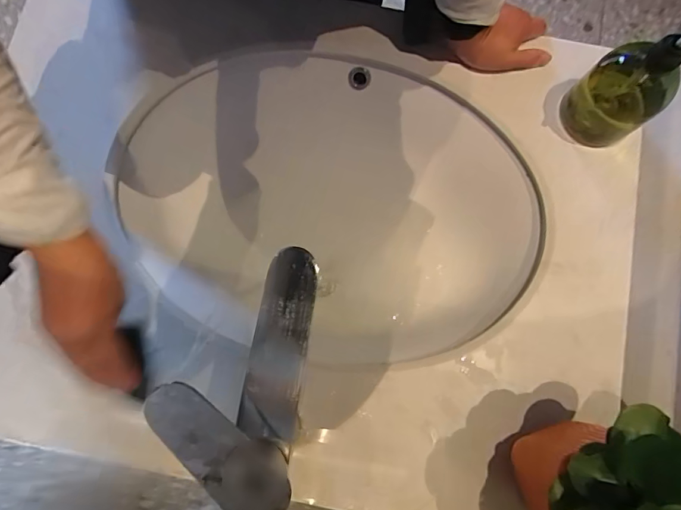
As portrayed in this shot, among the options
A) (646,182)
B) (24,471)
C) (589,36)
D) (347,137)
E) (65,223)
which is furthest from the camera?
(589,36)

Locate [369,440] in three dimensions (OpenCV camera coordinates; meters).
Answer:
(0.031, 0.202, 0.467)

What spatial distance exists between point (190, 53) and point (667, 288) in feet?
2.051

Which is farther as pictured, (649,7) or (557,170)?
(649,7)

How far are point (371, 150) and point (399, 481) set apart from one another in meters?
0.430

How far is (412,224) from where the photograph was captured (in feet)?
2.073

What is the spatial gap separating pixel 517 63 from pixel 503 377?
0.372 metres

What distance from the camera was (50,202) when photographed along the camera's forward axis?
32.5 cm

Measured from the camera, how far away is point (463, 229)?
600 mm

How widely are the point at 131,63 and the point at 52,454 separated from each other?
17.92 inches

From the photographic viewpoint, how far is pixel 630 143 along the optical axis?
53.4 centimetres

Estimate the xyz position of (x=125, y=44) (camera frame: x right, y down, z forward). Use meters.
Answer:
(-0.271, -0.265, 0.540)

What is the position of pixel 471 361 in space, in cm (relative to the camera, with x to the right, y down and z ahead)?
(14.6, 11.9, 48.1)

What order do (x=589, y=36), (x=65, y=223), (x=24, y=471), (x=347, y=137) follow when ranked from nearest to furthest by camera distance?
(x=65, y=223) < (x=24, y=471) < (x=347, y=137) < (x=589, y=36)

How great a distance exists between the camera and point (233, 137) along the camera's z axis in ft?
1.981

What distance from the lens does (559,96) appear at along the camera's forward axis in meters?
0.538

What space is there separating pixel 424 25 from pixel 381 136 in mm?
149

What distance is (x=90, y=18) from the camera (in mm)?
545

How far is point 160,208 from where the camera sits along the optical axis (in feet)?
1.866

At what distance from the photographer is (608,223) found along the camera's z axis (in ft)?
1.698

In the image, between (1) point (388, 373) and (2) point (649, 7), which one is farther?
(2) point (649, 7)

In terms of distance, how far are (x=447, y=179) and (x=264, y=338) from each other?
0.390 meters
